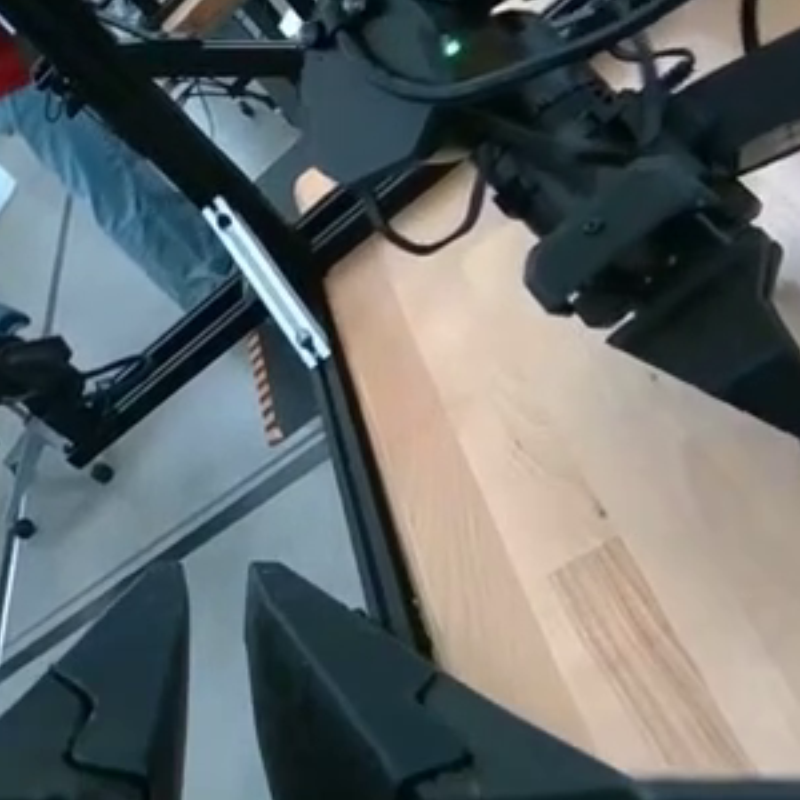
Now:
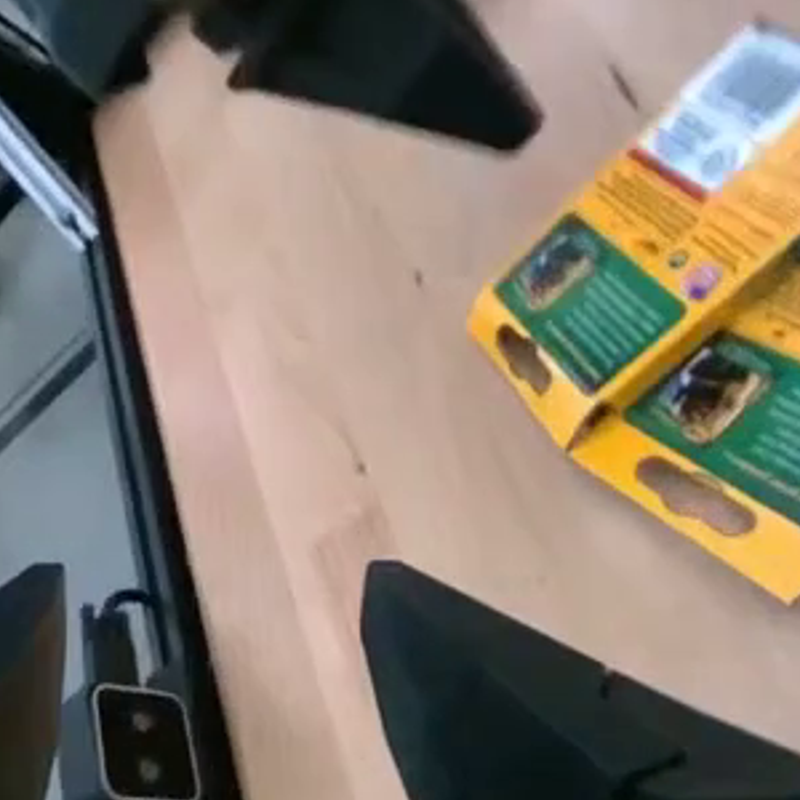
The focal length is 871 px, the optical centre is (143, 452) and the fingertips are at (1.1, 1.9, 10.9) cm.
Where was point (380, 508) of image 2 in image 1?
[620, 542]
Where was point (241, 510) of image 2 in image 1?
[471, 537]
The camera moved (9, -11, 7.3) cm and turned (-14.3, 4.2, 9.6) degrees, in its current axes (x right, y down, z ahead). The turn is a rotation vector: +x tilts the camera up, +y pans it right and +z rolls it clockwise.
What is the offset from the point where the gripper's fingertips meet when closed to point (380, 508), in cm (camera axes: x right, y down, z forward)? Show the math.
In image 1: (620, 542)
Lens distortion: small
With the camera's turn undone = (620, 542) rotated by (14.3, -4.2, -9.6) degrees = (537, 251)
Parallax in y = 251 - 508 = -257 px
Pixels from centre = 251 - 452 = -201 px
Depth = (focal length * move down - pixels from centre * move ahead) / parallax = (871 * (-11) - (-201) * 7.3) / (-257) = (-9581 - (-1467.3)) / (-257) = -8113.7 / (-257) = 31.6 cm
Right of the camera = (x - centre x) * depth / focal length = (380 - 143) * 31.6 / 871 = 8.6 cm
Down from the camera = (y - centre y) * depth / focal length = (508 - 452) * 31.6 / 871 = 2.0 cm
Offset = (right, down, depth) - fingertips = (8.6, 2.0, 31.6) - (1.1, 1.9, 10.9) = (7.5, 0.1, 20.7) cm
Between the fingers? no
